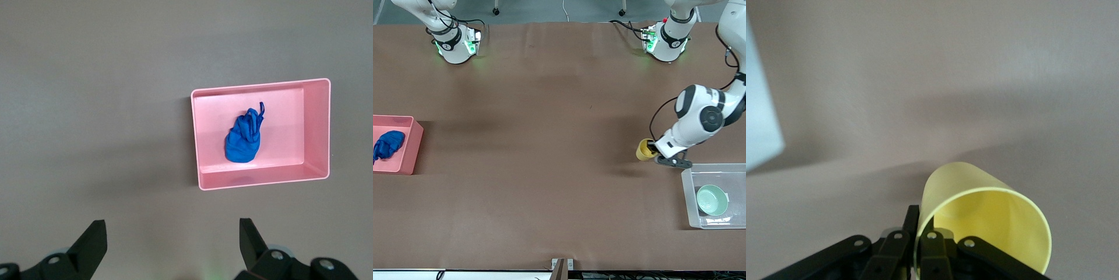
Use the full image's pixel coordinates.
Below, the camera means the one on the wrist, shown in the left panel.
### Can u tell how long the trash at (244, 140) is
Answer in centimeters. Just the number.
14

### Before I do anything, I need to know how wide the trash at (244, 140) is. Answer in centimeters. Just the number.
8

### What's the range from the camera to the bin at (317, 134)? Answer in centimeters. Just the number.
57

### How far does the trash at (244, 140) lie from the point of view of this shot? Answer in centimeters. Just the number.
60

